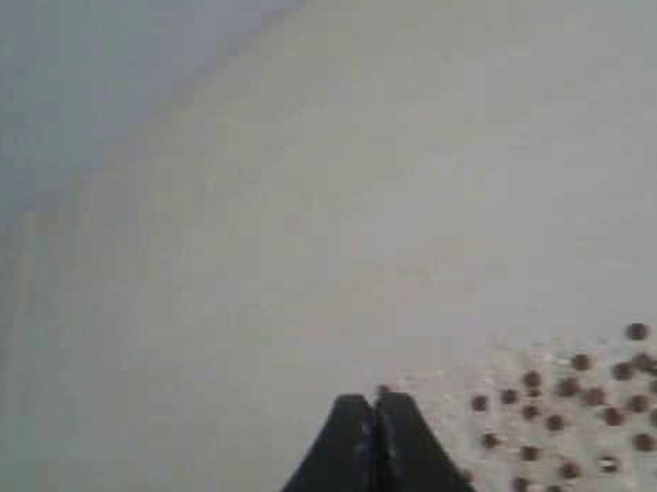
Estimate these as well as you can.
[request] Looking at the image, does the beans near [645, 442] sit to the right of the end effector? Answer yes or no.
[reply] Yes.
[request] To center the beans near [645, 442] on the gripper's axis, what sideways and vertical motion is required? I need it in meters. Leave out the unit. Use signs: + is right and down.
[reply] [0.118, 0.108]
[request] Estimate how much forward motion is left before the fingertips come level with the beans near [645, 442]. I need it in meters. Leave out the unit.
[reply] 0.151
